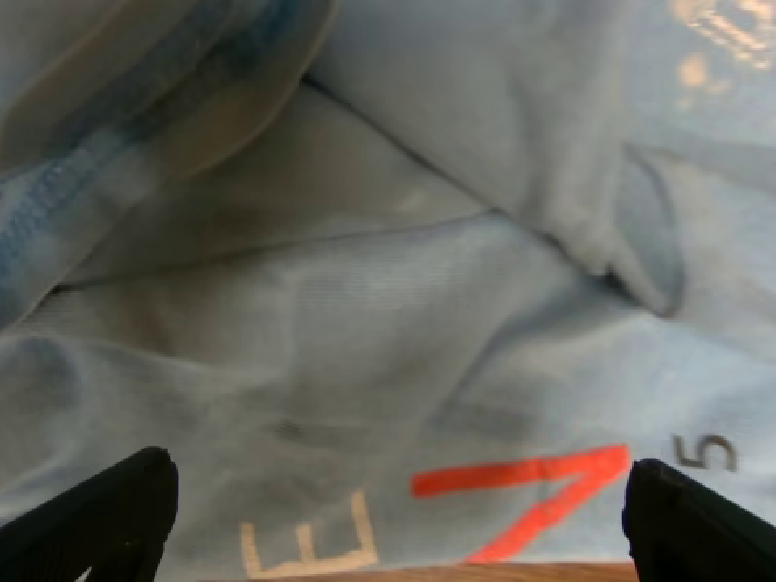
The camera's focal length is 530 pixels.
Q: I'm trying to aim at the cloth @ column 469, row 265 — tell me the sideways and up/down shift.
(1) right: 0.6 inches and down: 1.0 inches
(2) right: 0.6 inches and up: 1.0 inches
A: (2) right: 0.6 inches and up: 1.0 inches
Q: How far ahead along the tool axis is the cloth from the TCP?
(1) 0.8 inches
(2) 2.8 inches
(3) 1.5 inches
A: (3) 1.5 inches
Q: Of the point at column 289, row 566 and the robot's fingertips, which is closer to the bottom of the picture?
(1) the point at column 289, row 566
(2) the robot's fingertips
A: (1) the point at column 289, row 566
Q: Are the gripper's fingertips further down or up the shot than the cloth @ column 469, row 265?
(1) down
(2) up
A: (1) down
